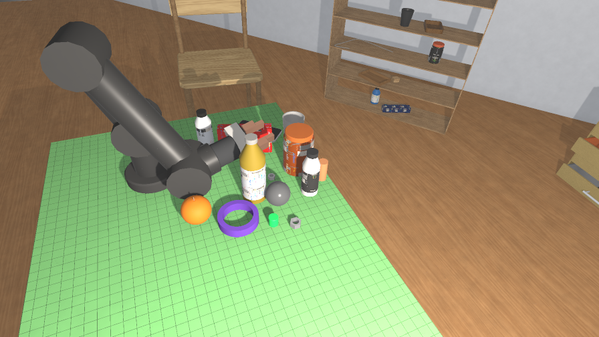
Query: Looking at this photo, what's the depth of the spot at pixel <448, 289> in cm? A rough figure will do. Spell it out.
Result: one hundred forty-six centimetres
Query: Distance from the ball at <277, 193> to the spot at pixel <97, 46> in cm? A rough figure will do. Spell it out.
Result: fifty-one centimetres
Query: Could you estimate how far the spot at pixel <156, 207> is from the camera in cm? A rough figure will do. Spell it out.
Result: ninety centimetres
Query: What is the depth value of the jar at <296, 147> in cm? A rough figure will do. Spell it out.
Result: ninety-three centimetres
